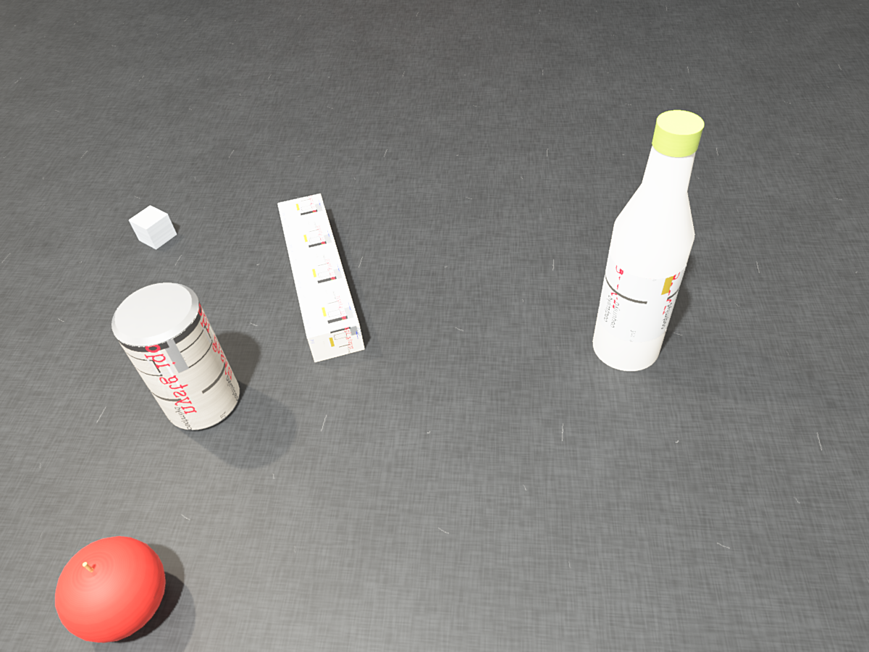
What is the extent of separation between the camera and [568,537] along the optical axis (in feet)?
1.613

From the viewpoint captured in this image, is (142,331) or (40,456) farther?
(40,456)

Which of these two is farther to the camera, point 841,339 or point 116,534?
point 841,339

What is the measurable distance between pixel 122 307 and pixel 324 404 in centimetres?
18.4

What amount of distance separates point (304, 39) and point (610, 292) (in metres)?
0.780

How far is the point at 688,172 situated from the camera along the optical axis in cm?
45.5

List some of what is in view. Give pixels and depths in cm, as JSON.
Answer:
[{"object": "cube", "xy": [153, 227], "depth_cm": 72.7}, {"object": "box", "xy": [319, 279], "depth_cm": 64.1}]

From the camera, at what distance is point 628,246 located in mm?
496

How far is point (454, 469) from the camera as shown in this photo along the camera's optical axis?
535 mm

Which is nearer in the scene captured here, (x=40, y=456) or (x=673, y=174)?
(x=673, y=174)

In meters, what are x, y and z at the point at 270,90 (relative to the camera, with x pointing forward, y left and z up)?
(0.970, 0.242, 0.346)

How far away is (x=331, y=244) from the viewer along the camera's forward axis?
676mm

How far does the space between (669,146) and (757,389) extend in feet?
0.823

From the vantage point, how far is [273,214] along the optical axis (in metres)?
0.773

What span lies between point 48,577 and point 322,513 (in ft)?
0.683

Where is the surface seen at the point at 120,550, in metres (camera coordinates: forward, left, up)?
(0.444, 0.212, -0.152)

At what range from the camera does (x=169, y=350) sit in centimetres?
49.7

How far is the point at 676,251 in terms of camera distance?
48.8 centimetres
